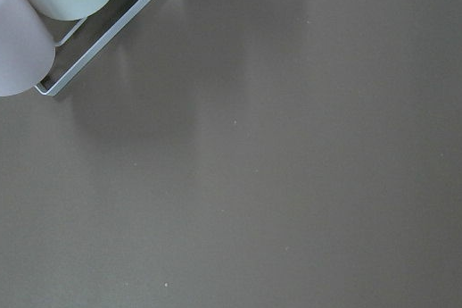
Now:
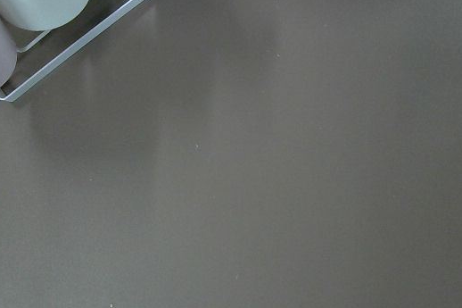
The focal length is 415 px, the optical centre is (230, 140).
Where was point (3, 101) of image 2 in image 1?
[45, 95]
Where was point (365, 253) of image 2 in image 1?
[415, 214]
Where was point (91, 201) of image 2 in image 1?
[137, 185]
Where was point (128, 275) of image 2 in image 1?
[180, 254]
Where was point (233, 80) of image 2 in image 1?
[265, 53]
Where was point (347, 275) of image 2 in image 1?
[399, 238]
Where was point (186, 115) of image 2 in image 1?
[222, 92]
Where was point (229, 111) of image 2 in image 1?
[264, 83]
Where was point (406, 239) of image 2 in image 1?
[458, 197]
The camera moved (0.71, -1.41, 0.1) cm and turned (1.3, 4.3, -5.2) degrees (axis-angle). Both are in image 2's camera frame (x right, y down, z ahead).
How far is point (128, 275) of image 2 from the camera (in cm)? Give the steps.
Match in image 1: (180, 254)
Lens distortion: small
With the camera's turn undone = (180, 254) rotated by (-1.3, -4.3, 5.2) degrees = (137, 259)
Shift in y = 259 - 275 = -16 px
Pixels from centre = 259 - 140 = 119 px
Depth = (focal length × move down - pixels from centre × move ahead) / shift = (415 × (-1.41) - 119 × 0.1) / (-16) = (-585.15 - 11.9) / (-16) = -597.05 / (-16) = 37.3 cm
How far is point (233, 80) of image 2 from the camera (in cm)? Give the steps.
Match in image 1: (265, 53)
Lens distortion: small
With the camera's turn undone = (265, 53) rotated by (-1.3, -4.3, 5.2) degrees = (241, 65)
Shift in y = 65 - 80 = -15 px
Pixels from centre = 65 - 140 = -75 px
Depth = (focal length × move down - pixels from centre × move ahead) / shift = (415 × (-1.41) - (-75) × 0.1) / (-15) = (-585.15 - (-7.5)) / (-15) = -577.65 / (-15) = 38.5 cm
